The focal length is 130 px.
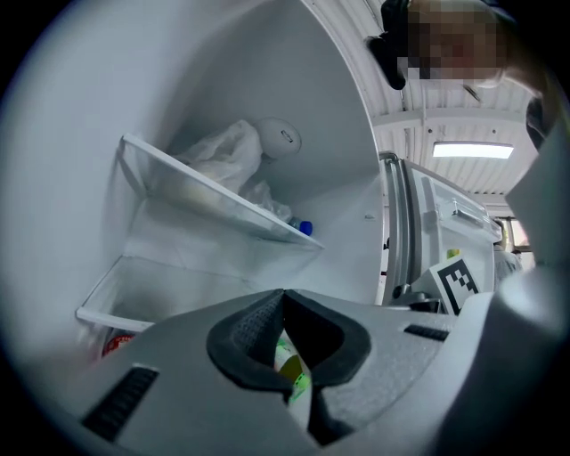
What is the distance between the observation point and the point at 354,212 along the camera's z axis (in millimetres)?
331

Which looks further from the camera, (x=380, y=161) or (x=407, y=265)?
(x=380, y=161)

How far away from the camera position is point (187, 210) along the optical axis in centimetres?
32.6

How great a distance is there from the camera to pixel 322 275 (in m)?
0.331

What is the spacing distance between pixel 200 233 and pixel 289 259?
11.12 inches

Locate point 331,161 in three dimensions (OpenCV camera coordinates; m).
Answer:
(0.122, -0.171, 0.325)

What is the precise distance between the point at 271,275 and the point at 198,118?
0.485 m

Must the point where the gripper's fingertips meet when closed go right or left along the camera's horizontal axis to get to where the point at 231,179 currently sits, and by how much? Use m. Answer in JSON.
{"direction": "left", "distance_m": 0.121}

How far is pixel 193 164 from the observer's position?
0.224 m

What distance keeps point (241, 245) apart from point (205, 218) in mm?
162

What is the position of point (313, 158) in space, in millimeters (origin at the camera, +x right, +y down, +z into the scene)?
(75, -180, 329)

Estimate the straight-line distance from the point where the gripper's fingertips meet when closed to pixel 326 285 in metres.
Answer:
0.248

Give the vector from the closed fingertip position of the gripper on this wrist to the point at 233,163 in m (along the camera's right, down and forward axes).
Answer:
(-0.115, -0.183, 0.144)

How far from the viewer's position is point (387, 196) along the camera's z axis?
0.295 metres

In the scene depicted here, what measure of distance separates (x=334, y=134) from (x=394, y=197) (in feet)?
0.697

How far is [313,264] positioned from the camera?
0.356m

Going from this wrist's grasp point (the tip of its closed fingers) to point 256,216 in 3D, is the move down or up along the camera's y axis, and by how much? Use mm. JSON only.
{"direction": "up", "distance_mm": 72}

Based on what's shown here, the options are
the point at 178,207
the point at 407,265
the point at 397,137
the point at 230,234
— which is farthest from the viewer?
the point at 397,137

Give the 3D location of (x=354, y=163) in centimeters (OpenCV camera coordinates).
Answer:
(18.0, -16.5, 31.2)

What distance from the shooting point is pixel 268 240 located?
0.482 m

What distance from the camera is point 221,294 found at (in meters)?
0.407

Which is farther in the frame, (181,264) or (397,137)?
(397,137)

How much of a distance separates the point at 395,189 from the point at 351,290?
10.90 inches

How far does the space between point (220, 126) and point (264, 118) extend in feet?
0.365

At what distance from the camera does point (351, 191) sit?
352 millimetres

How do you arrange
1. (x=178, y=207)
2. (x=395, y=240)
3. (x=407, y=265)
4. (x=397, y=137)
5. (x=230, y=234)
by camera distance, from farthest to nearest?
(x=397, y=137) > (x=230, y=234) > (x=178, y=207) > (x=395, y=240) > (x=407, y=265)
